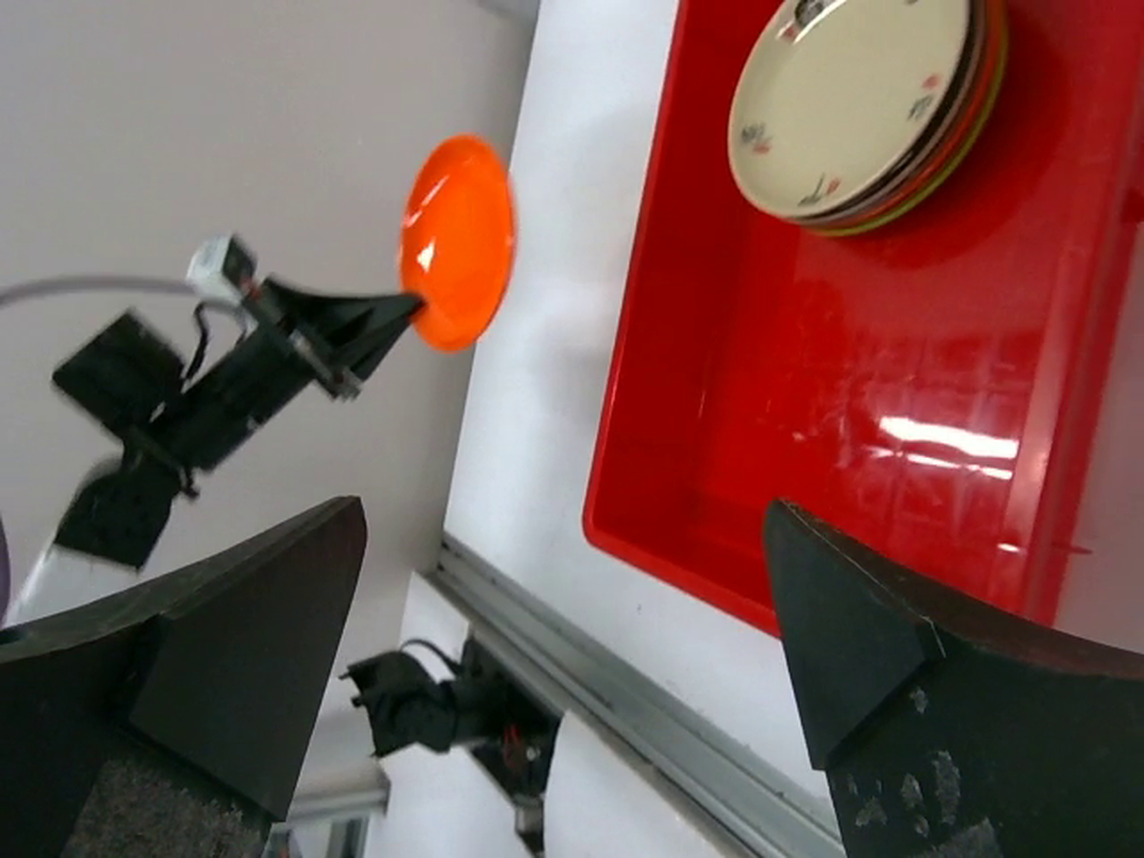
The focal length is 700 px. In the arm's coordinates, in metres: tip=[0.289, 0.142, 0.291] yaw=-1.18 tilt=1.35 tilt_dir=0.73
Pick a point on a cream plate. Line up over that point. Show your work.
Cream plate: at (844, 81)
Where the gripper would land: (1028, 567)
Offset right in the image ≈ -0.062 m
Offset up in the image ≈ 0.278 m
Image right, in the arm's axes = (cos(yaw), sin(yaw)) = (cos(-1.18), sin(-1.18)) = (0.381, -0.925)
Image up, in the arm's axes = (-sin(yaw), cos(yaw)) = (0.925, 0.381)
Move = offset right × image right + offset up × image up = -0.062 × (0.381, -0.925) + 0.278 × (0.925, 0.381) = (0.234, 0.163) m
Target = tip + move = (0.289, 0.142) + (0.234, 0.163) = (0.523, 0.305) m
Distance to move = √(0.234² + 0.163²) = 0.285 m
Lined up already (within 0.02 m)? 0.285 ≥ 0.02, so no
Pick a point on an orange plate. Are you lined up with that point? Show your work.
Orange plate: at (458, 227)
Where the gripper would land: (1028, 567)
Offset right in the image ≈ -0.296 m
Offset up in the image ≈ 0.258 m
Image right, in the arm's axes = (cos(yaw), sin(yaw)) = (cos(-1.18), sin(-1.18)) = (0.381, -0.925)
Image up, in the arm's axes = (-sin(yaw), cos(yaw)) = (0.925, 0.381)
Move = offset right × image right + offset up × image up = -0.296 × (0.381, -0.925) + 0.258 × (0.925, 0.381) = (0.126, 0.372) m
Target = tip + move = (0.289, 0.142) + (0.126, 0.372) = (0.415, 0.514) m
Distance to move = √(0.126² + 0.372²) = 0.393 m
Lined up (within 0.02 m)? 0.393 ≥ 0.02, so no
